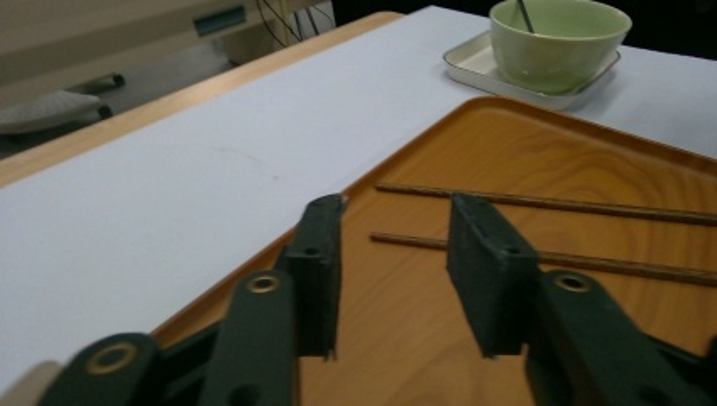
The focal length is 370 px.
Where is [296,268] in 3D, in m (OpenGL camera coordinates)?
(-0.013, -0.013, -0.075)

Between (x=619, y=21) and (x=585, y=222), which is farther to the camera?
(x=619, y=21)

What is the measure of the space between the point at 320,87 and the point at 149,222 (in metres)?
0.23

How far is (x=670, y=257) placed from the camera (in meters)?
0.21

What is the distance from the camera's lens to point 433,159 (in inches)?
11.64

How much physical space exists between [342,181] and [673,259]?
0.22m

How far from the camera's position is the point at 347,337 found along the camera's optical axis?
7.49 inches

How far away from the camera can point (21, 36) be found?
1005mm

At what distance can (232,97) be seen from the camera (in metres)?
0.40

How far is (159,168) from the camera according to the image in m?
0.31

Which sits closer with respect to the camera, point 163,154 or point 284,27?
point 163,154

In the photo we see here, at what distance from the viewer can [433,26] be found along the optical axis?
528mm

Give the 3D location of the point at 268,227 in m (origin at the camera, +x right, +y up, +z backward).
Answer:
(-0.063, -0.017, -0.254)

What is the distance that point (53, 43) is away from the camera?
105.9cm

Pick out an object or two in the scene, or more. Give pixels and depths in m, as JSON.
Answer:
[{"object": "chopsticks", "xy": [548, 203], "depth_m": 0.249}]

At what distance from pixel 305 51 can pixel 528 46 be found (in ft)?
1.06

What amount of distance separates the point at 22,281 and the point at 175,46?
1304 mm

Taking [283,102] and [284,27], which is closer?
[283,102]
